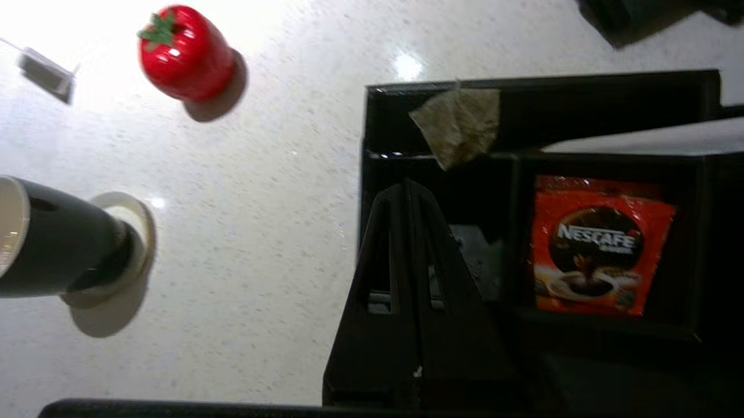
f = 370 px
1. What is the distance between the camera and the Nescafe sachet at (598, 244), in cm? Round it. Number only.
20
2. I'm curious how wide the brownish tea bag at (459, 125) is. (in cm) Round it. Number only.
4
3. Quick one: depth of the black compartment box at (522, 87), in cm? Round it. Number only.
18
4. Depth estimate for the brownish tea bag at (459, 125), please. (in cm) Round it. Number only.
18
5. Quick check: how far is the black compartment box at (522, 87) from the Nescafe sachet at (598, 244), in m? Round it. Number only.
0.09
